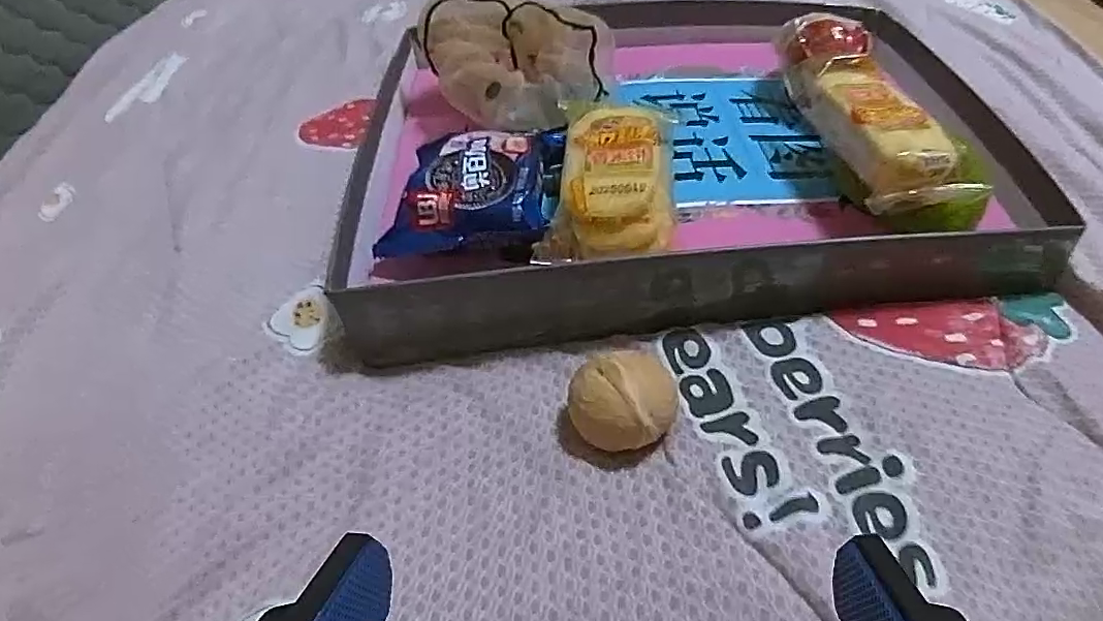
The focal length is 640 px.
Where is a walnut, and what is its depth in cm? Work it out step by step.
Pixel: (622, 400)
Edge pixels: (566, 401), (680, 401)
Span in pixels = 680 - 566 = 114 px
True span ~ 3.4 cm
Distance = focal length * true span / span in pixels = 640 * 3.4 / 114 = 19.1 cm
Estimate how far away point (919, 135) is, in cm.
22.1
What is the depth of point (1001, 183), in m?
0.267
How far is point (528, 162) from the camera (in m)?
0.239
